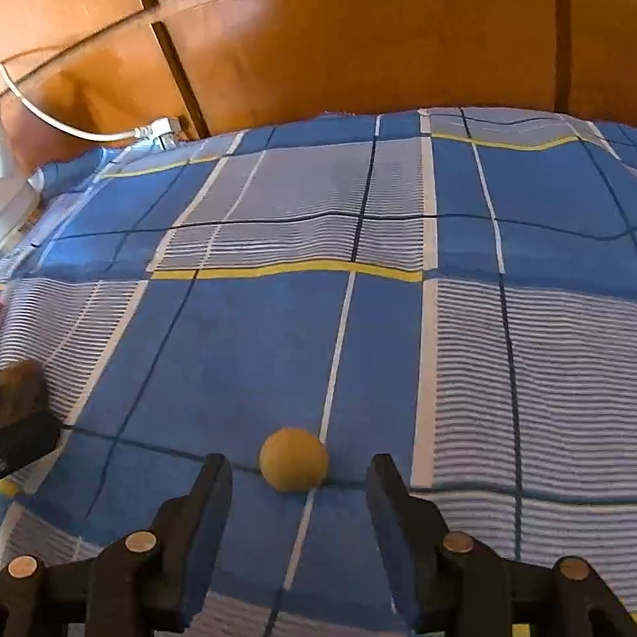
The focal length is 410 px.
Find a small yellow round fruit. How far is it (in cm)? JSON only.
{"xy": [294, 459], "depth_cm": 13.7}
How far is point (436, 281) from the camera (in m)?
0.190
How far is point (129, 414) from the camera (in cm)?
18.5
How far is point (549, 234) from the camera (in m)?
0.192
